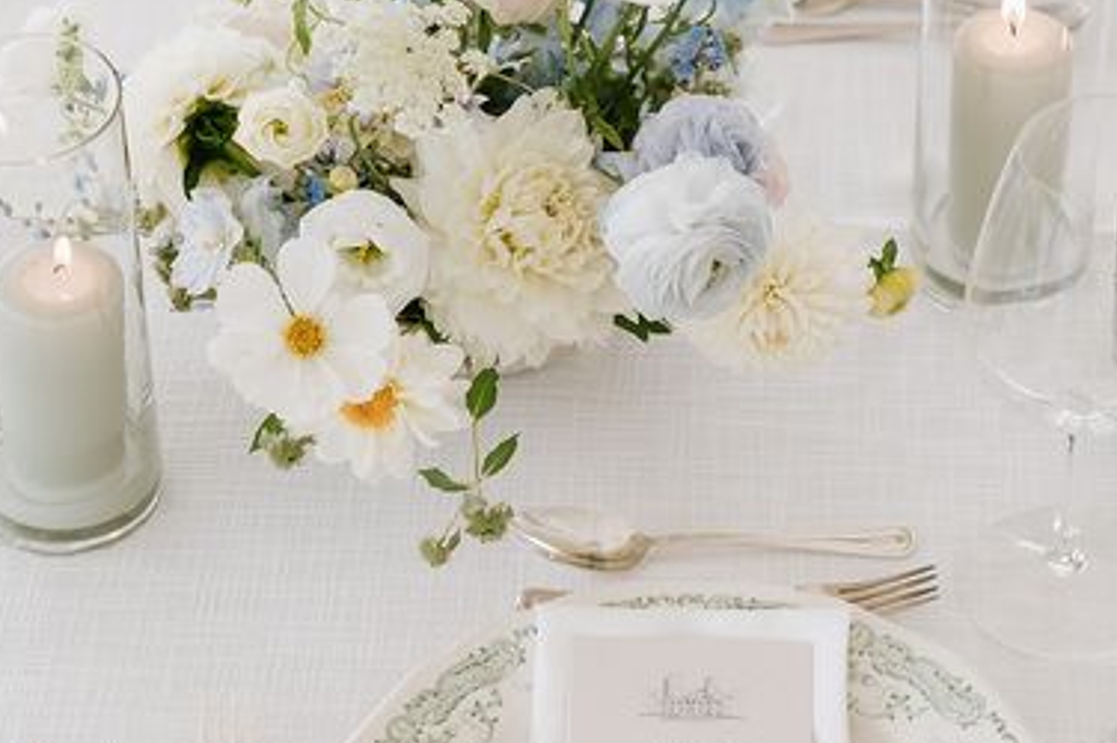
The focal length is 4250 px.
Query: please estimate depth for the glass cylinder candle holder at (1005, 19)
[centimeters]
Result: ~172.0 centimeters
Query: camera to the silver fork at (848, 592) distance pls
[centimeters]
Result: ~159.4 centimeters
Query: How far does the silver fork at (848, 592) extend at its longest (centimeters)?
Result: ~15.9 centimeters
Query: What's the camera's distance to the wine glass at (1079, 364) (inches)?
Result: ~62.7 inches
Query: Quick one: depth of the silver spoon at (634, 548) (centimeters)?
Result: ~161.1 centimeters
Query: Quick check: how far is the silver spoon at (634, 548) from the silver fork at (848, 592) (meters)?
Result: ~0.084 meters
